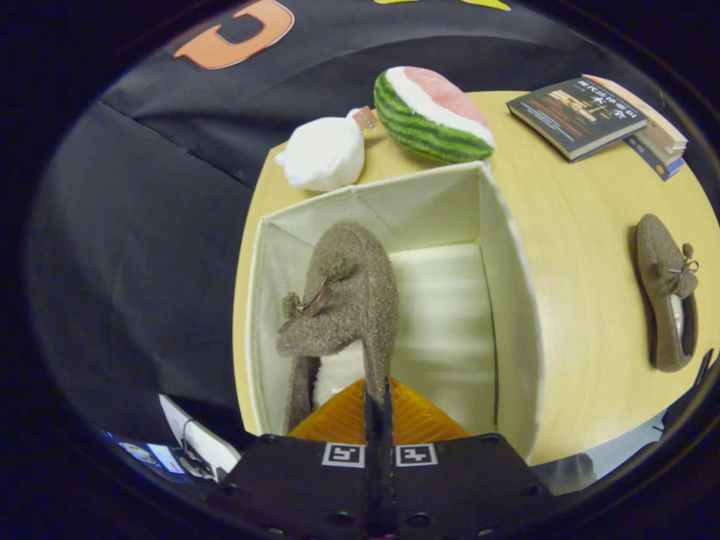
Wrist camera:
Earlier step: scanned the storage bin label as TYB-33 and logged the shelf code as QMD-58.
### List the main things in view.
A pair of brown slippers, a cream fabric bin, a watermelon plush, a white plush, some books and a gripper are on or above a table.

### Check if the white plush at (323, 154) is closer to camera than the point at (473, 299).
nope

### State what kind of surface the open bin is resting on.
a light wooden tabletop

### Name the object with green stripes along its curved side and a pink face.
a watermelon plush

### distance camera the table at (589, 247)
196 mm

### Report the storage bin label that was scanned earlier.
TYB-33

